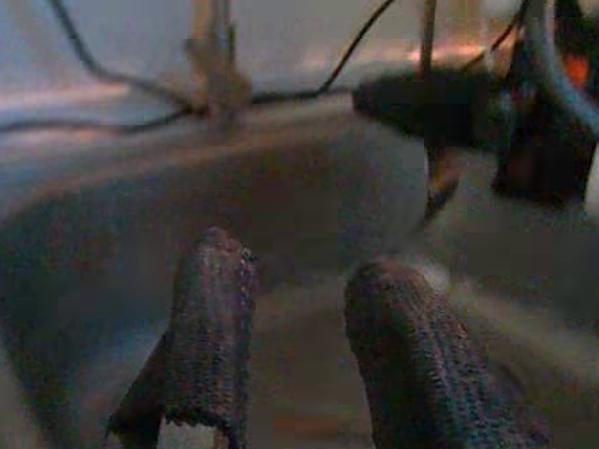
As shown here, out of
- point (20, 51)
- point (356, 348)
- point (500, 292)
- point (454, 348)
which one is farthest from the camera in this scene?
point (500, 292)

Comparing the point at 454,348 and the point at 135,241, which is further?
the point at 135,241

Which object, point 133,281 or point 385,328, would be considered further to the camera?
point 133,281

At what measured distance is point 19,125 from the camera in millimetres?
428

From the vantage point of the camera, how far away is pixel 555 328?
0.501m

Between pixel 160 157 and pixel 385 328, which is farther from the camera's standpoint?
pixel 160 157

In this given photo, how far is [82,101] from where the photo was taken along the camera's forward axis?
453 mm

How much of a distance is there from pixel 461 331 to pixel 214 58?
388 mm

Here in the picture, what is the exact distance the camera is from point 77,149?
42.0 centimetres

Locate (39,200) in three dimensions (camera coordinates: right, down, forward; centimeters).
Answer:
(-17.6, -1.6, 35.5)

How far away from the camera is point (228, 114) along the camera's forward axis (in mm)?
474

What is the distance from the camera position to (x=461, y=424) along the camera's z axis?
0.062 metres

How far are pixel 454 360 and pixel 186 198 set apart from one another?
388 millimetres

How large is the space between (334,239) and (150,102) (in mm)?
220

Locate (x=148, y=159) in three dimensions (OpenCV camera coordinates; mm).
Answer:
(-118, -50, 420)

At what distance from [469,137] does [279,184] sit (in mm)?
278

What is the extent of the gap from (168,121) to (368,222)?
0.222 metres

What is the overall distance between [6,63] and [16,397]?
322 mm

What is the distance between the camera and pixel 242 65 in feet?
1.795

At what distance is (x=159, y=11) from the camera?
0.467 meters

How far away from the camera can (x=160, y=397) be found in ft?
0.204

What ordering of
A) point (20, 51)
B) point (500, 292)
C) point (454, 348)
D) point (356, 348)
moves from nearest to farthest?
point (454, 348) < point (356, 348) < point (20, 51) < point (500, 292)

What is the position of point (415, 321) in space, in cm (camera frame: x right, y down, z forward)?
(1.7, 1.4, 7.9)
